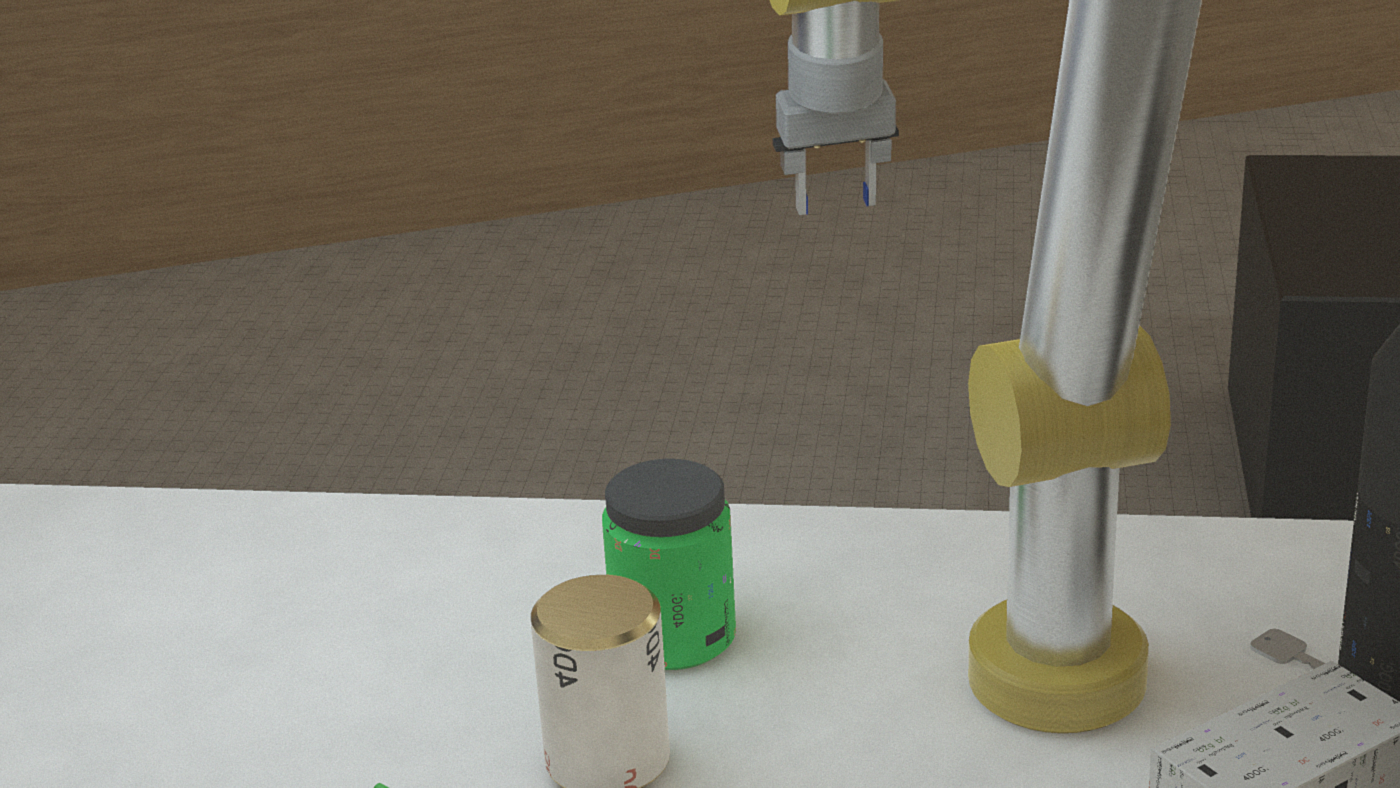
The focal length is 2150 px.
deeper object, the can located at (601, 682) vs the spot at pixel (360, 169): spot at pixel (360, 169)
deeper object, the spot at pixel (803, 130) vs the spot at pixel (1192, 634): spot at pixel (803, 130)
deeper object, the jar located at (675, 552) vs the spot at pixel (155, 506): spot at pixel (155, 506)
deeper object, the spot at pixel (561, 756) vs the spot at pixel (55, 32): spot at pixel (55, 32)
deeper object, the key located at (1283, 648) vs the spot at pixel (533, 336): spot at pixel (533, 336)
spatial distance the key located at (1283, 648) to the jar located at (675, 552) (metres): 0.4
the can located at (601, 682) to the spot at pixel (55, 32) dist (metres): 2.3
direct distance the spot at pixel (360, 169)–the spot at pixel (155, 506) (metres): 1.9
